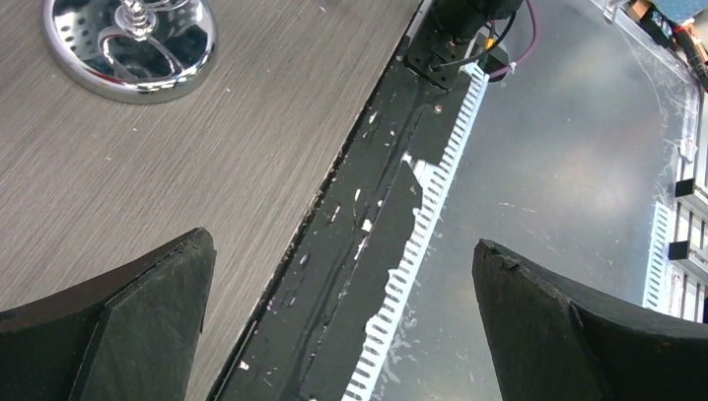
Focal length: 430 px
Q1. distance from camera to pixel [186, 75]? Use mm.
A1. 392 mm

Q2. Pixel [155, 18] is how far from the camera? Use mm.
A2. 387 mm

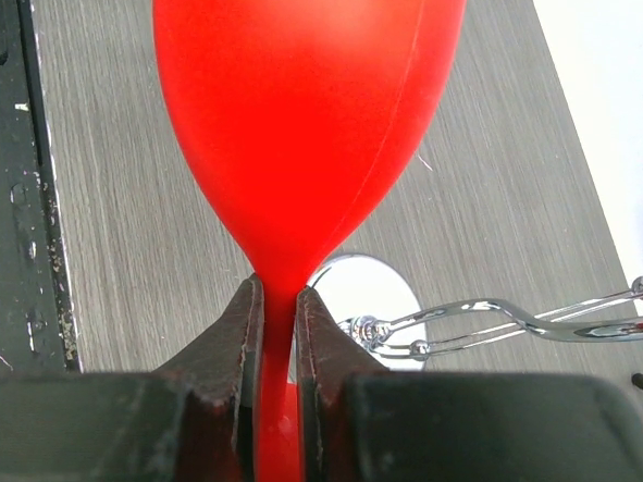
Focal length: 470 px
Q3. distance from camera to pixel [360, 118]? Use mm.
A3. 95 mm

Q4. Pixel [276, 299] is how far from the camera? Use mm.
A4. 126 mm

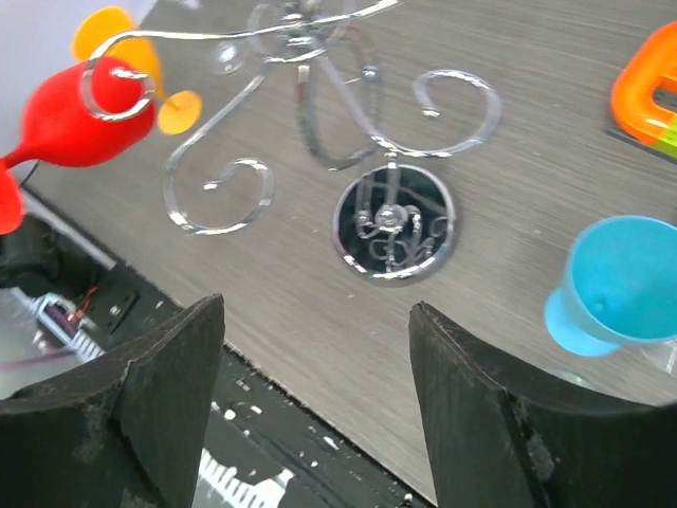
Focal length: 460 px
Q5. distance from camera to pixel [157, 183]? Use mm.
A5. 659 mm

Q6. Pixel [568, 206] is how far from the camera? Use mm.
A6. 489 mm

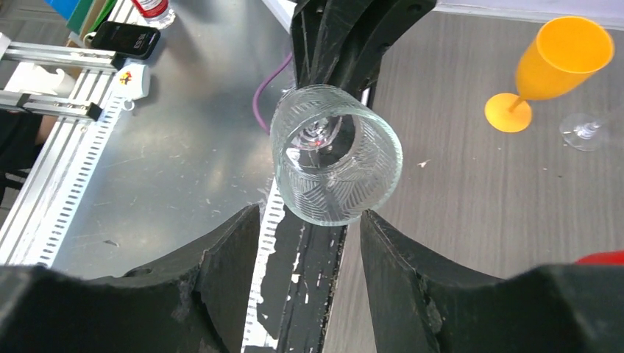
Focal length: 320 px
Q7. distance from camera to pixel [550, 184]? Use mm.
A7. 492 mm

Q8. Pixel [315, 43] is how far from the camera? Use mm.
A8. 220 mm

